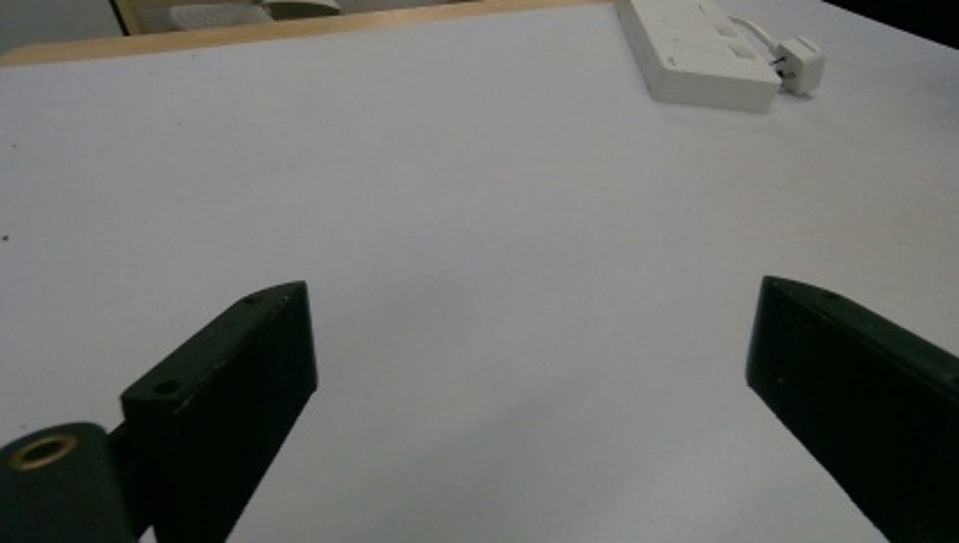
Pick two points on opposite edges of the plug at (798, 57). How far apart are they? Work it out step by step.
True span ≈ 4.1 cm
Edges: (790, 38), (812, 88)
Apparent span = √((812 - 790)² + (88 - 38)²) = 55 px
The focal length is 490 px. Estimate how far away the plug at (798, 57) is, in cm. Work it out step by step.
Distance from the camera = focal length × true span / apparent span = 490 × 4.1 / 55 = 36.5 cm
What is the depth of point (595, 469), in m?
0.164
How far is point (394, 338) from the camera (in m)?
0.194
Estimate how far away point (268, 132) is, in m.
0.287
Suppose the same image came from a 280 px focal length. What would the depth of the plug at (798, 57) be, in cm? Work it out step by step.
Distance from the camera = focal length × true span / apparent span = 280 × 4.1 / 55 = 20.9 cm
